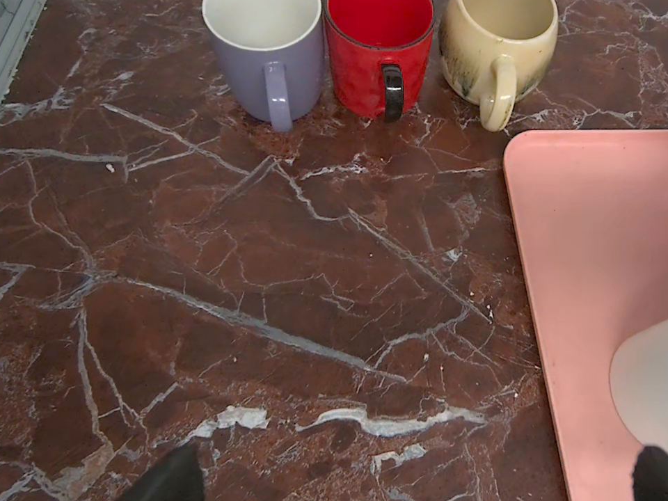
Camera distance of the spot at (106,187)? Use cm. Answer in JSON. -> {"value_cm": 40.4}
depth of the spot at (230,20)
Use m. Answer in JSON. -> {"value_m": 0.387}
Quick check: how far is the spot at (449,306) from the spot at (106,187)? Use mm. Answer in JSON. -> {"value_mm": 280}
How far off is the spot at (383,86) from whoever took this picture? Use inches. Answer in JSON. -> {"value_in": 13.4}
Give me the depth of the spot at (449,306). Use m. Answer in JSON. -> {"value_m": 0.350}
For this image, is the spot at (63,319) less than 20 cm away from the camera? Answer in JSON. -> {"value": false}
